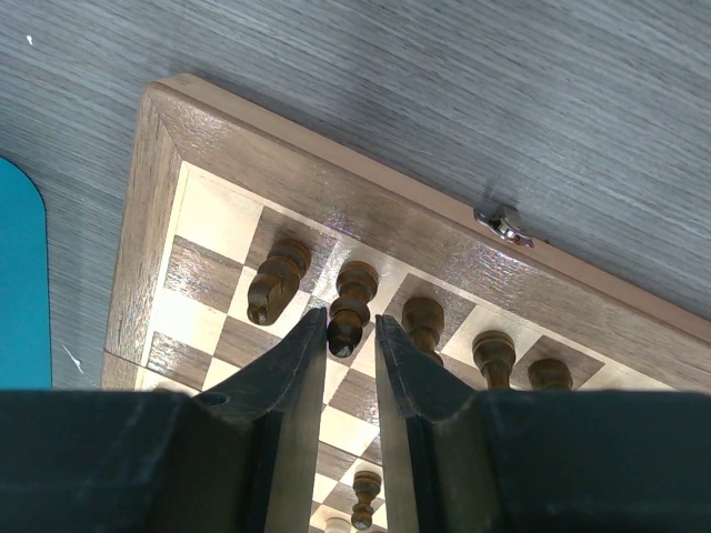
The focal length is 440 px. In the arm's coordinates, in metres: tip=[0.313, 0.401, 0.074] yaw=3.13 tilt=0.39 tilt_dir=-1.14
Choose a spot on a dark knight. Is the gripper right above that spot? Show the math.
Dark knight: at (276, 283)
Spot straight below the gripper: (349, 316)
Offset right in the picture ≈ -0.025 m
Offset up in the picture ≈ 0.012 m
Picture right, in the arm's axes = (cos(yaw), sin(yaw)) = (cos(3.13), sin(3.13)) = (-1.000, 0.012)
Picture up, in the arm's axes = (-sin(yaw), cos(yaw)) = (-0.012, -1.000)
Move = offset right * picture right + offset up * picture up = -0.025 * (-1.000, 0.012) + 0.012 * (-0.012, -1.000) = (0.025, -0.012) m
New position = tip + move = (0.313, 0.401) + (0.025, -0.012) = (0.338, 0.389) m
Distance to move = sqrt(0.025^2 + (-0.012)^2) = 0.028 m
Lined up (within 0.02 m)? 0.028 >= 0.02, so no
